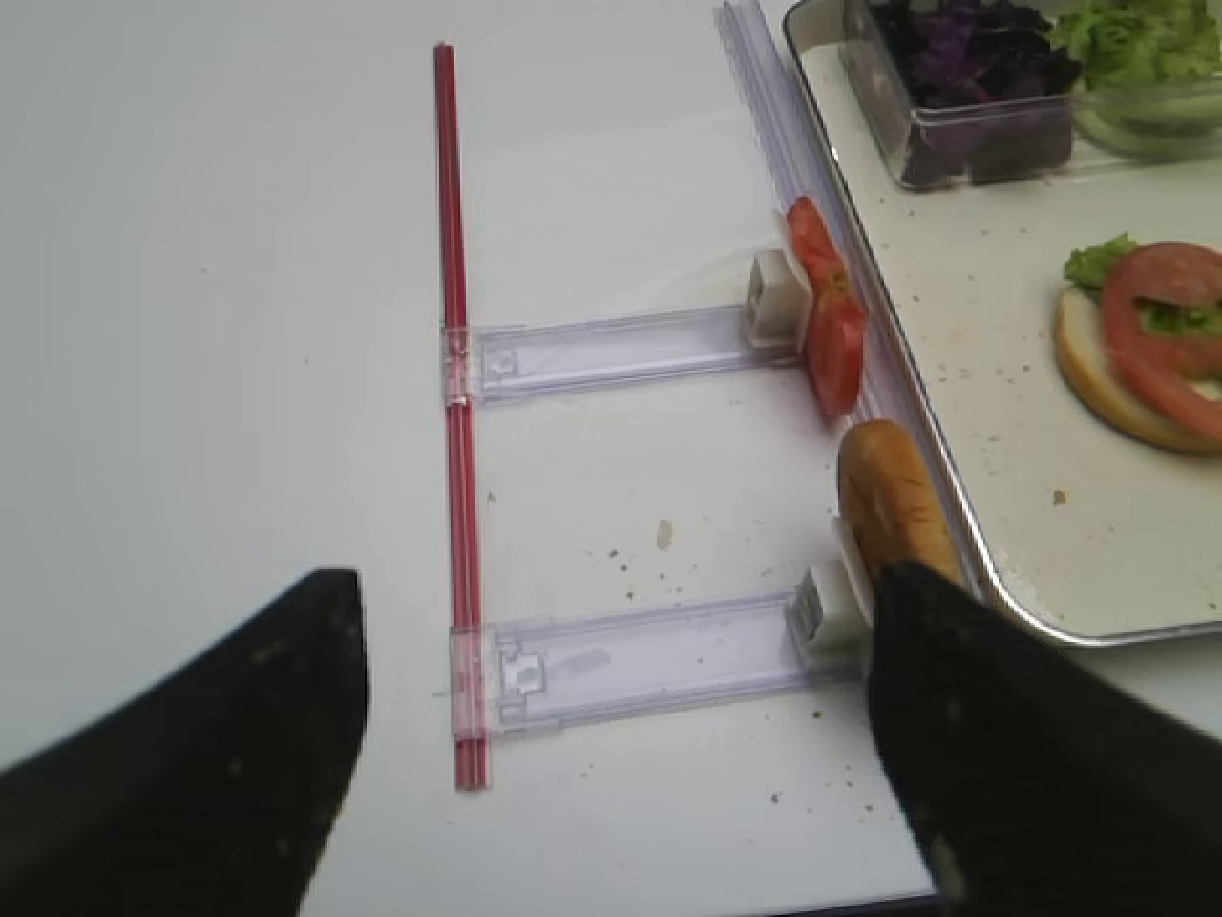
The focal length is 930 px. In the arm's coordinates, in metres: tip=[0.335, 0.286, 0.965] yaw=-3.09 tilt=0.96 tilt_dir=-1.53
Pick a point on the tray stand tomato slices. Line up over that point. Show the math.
Tray stand tomato slices: at (829, 325)
Going straight down, the gripper lands at: (611, 871)
Error right in the picture ≈ 0.086 m
Error up in the picture ≈ 0.180 m
Picture right, in the arm's axes = (cos(yaw), sin(yaw)) = (cos(-3.09), sin(-3.09)) = (-0.999, -0.052)
Picture up, in the arm's axes = (-sin(yaw), cos(yaw)) = (0.052, -0.999)
Move = error right · picture right + error up · picture up = 0.086 · (-0.999, -0.052) + 0.180 · (0.052, -0.999) = (-0.077, -0.184) m
New position = tip + move = (0.335, 0.286) + (-0.077, -0.184) = (0.258, 0.102) m
Length of the move = √((-0.077)² + (-0.184)²) = 0.199 m
Lined up before the move (within 0.02 m)? 0.199 ≥ 0.02, so no
